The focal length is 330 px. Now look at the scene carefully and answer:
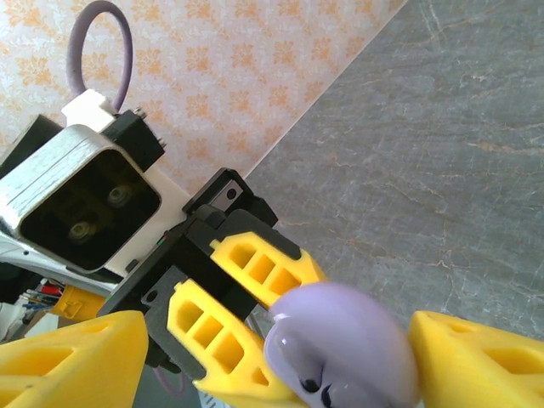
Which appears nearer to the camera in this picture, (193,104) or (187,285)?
(187,285)

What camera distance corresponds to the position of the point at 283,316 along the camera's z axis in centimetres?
10.1

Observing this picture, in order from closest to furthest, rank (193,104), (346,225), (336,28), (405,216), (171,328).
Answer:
(171,328) < (405,216) < (346,225) < (193,104) < (336,28)

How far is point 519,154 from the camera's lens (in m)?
0.382

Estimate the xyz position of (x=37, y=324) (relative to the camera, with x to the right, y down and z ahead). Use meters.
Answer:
(-0.691, 0.358, 0.957)

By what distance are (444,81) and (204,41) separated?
445 mm

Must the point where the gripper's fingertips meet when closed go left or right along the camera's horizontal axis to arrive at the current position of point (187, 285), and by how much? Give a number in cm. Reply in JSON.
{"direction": "left", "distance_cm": 3.6}

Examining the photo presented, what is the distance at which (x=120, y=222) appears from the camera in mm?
128

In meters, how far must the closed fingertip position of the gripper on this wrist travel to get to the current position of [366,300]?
0.027

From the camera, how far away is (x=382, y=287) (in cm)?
40.5

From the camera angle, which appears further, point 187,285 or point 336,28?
point 336,28

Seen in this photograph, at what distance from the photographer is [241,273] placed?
0.134 meters

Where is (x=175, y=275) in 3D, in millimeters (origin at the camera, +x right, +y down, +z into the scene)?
(-43, 32, 142)

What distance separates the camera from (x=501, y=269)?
0.335m

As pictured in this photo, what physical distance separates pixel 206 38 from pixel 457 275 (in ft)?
1.965

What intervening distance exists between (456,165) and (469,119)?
0.076 metres

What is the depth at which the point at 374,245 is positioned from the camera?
1.455 ft

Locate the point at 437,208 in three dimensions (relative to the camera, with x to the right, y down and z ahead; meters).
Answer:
(0.202, 0.009, 0.413)

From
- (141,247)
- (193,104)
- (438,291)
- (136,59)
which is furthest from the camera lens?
(193,104)

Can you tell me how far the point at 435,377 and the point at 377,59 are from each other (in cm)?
68.2

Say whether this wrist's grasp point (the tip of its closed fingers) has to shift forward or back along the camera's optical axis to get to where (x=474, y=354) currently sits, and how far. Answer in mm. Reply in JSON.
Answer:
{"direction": "back", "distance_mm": 27}

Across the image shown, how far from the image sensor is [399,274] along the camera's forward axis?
40.1 cm

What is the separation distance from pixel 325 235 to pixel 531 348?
17.25 inches

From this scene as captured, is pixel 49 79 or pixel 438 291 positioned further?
pixel 49 79

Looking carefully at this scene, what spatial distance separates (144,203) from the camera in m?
0.133

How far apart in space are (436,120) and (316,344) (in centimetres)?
47.7

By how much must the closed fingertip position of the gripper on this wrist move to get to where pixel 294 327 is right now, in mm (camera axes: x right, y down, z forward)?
(5, 3, 6)
